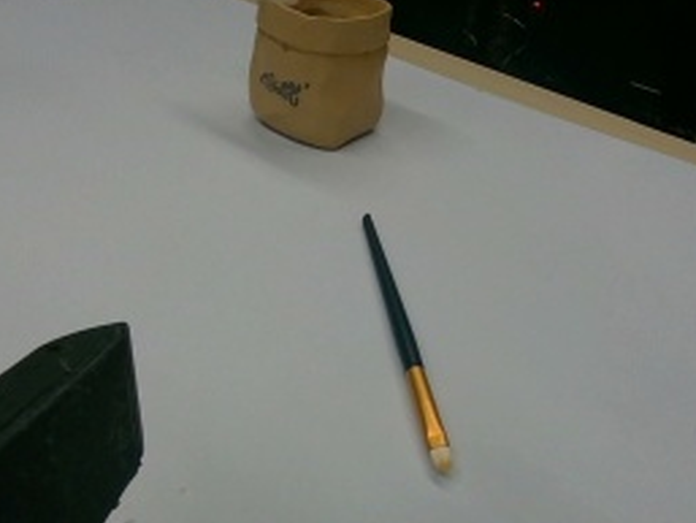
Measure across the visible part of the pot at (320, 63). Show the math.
Physical size ≈ 8.0 cm
Edges: (250, 67), (383, 67)
Size in pixels = 383 - 250 = 133 px
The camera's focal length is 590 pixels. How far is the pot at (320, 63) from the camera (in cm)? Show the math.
Distance from the camera = focal length · physical size / size in pixels = 590 · 8.0 / 133 = 35.5 cm
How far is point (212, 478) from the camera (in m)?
0.19
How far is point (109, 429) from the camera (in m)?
0.08
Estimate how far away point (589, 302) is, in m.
0.27
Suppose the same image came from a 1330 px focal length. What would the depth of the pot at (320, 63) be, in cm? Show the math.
Distance from the camera = focal length · physical size / size in pixels = 1330 · 8.0 / 133 = 80.0 cm
